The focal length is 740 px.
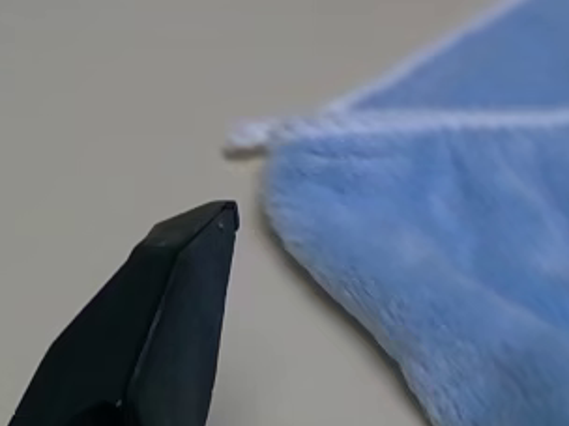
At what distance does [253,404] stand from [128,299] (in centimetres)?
10.0

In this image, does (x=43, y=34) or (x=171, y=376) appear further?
(x=43, y=34)

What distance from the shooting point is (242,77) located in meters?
0.287

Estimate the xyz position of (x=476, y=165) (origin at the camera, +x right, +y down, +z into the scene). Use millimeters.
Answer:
(61, -15, 230)

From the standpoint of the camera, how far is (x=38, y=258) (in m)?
0.221

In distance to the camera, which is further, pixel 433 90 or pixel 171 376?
pixel 433 90

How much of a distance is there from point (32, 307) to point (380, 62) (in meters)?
0.161

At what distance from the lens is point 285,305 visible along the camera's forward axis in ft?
0.665

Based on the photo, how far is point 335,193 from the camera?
0.213m

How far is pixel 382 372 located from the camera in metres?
0.186

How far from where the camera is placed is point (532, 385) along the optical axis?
0.555 ft

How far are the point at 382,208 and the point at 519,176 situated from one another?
49 millimetres

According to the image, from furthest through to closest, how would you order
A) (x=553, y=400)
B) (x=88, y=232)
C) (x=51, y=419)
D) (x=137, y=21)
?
(x=137, y=21) > (x=88, y=232) > (x=553, y=400) > (x=51, y=419)

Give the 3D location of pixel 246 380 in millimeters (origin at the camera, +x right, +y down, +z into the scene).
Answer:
(-9, 41, 188)

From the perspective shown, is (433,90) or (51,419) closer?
(51,419)

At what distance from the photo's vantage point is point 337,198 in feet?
0.696

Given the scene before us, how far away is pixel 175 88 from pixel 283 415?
0.144 m

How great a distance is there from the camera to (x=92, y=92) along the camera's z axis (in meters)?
0.278

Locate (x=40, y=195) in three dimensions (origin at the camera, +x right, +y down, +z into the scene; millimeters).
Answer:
(-75, -6, 241)

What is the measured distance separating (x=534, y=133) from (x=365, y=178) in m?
0.067

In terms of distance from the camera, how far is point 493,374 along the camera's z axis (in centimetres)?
17.2

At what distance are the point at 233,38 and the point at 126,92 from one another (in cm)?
5.5

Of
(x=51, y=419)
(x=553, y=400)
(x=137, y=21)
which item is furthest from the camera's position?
(x=137, y=21)
